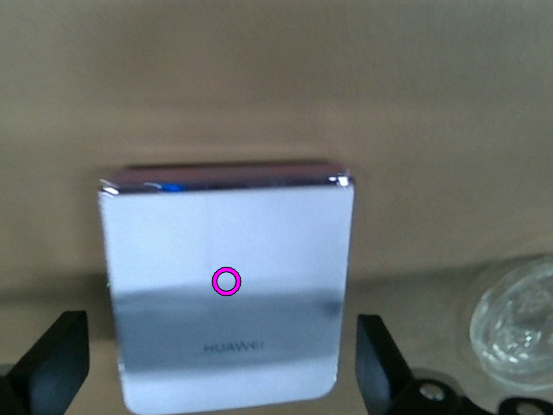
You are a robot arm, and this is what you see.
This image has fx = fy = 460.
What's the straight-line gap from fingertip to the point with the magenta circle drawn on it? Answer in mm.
25 mm.
